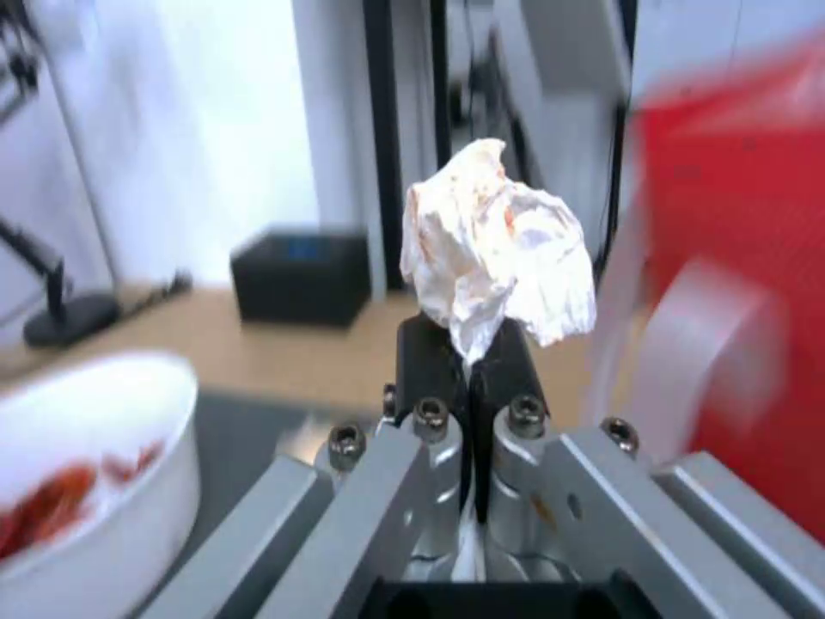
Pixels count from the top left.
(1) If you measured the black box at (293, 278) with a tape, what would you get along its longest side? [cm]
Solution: 22
